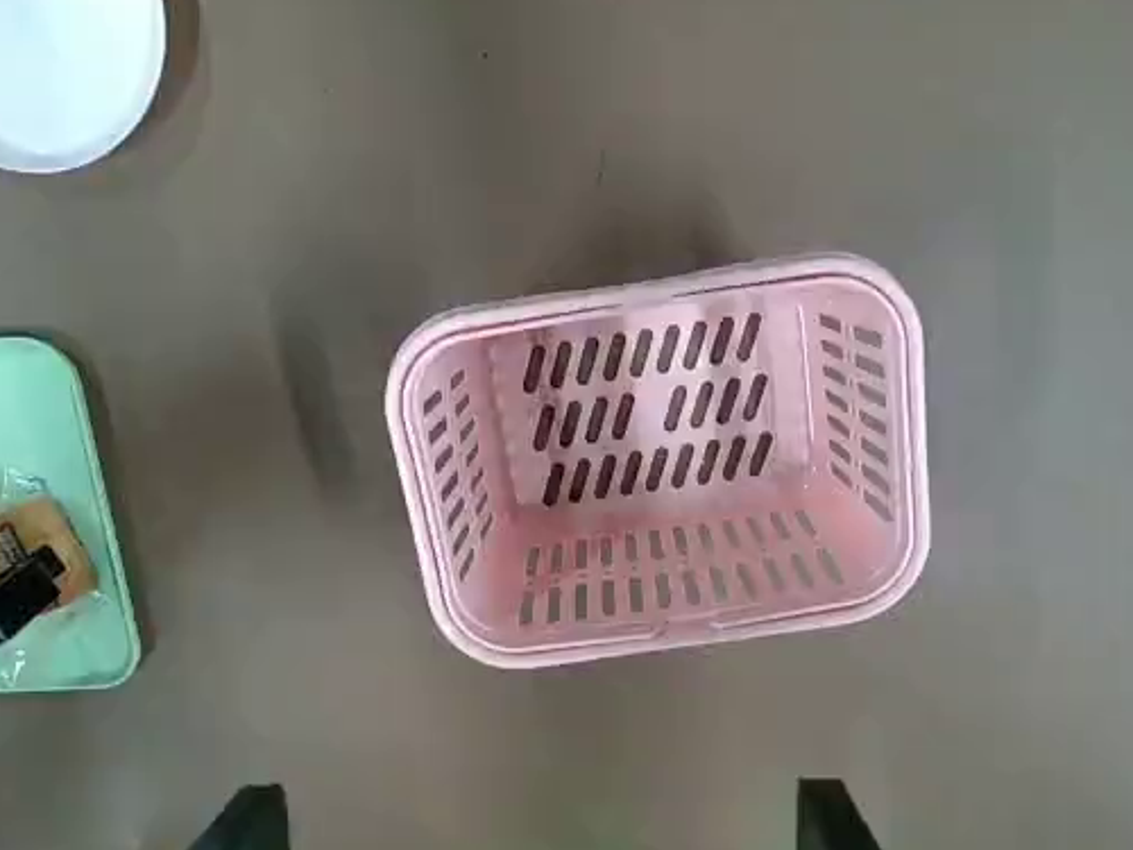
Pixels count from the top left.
If this photo were flipped top to bottom, which half would the part of the white plate seen at [19, 44] appear in, right or left? Answer: left
If the white plate seen at [19, 44] were shoved to the left across the picture, would it head toward the middle or the edge? Answer: the edge
